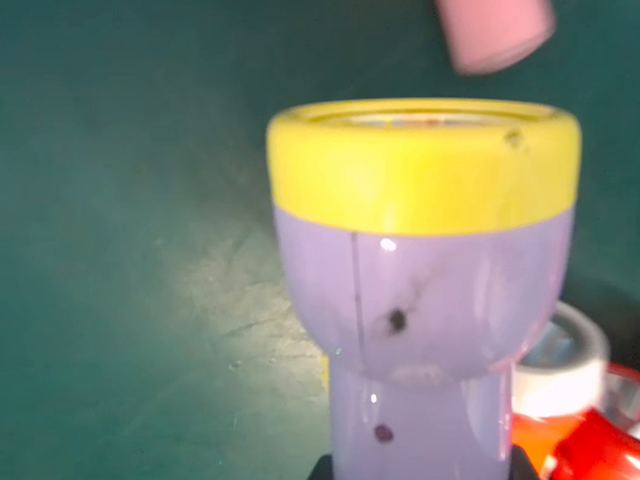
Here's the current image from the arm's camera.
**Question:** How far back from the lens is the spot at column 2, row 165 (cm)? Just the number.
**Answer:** 14.9

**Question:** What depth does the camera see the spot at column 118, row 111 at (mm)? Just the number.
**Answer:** 137

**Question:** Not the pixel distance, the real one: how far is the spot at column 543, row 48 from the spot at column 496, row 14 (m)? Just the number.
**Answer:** 0.034

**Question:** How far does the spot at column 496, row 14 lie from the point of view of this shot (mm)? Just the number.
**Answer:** 86

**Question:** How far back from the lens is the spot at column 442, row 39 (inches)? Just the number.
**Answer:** 4.4

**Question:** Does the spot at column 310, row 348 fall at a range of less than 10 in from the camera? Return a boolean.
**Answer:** true

